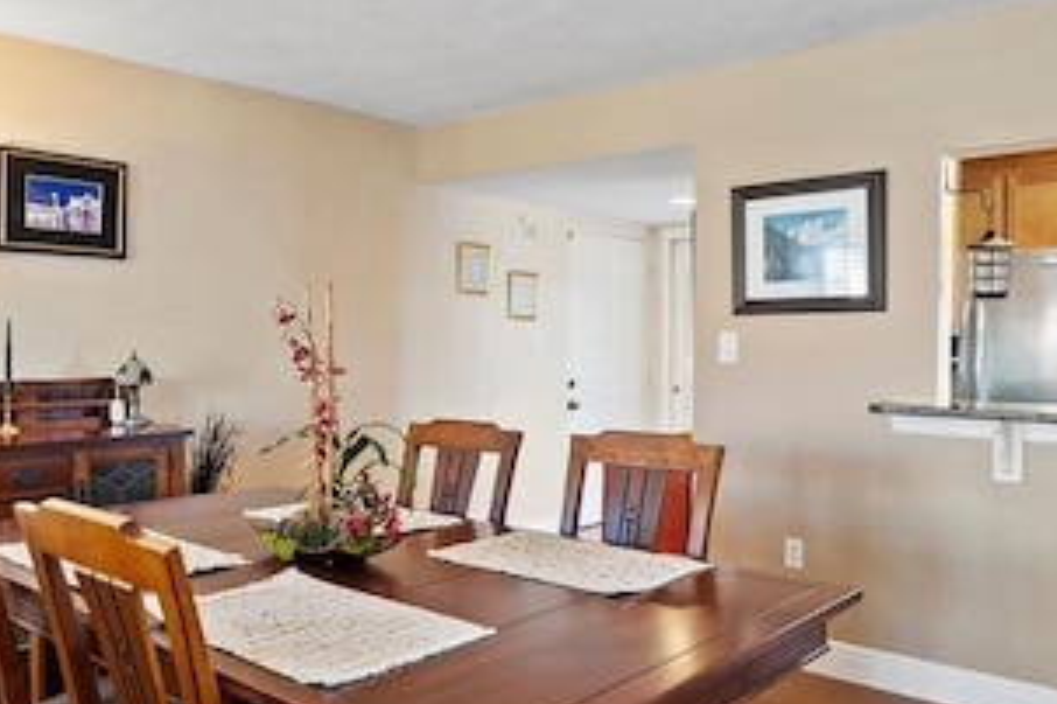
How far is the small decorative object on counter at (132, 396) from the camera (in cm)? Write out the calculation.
Endpoints: (137, 352), (123, 432)
Physical size ≈ 31.1 cm
Size in the image = √((137 - 123)² + (432 - 352)²) = 81 px
Focal length ≈ 960 px
Distance = focal length · physical size / size in the image = 960 · 31.1 / 81 = 368.6 cm
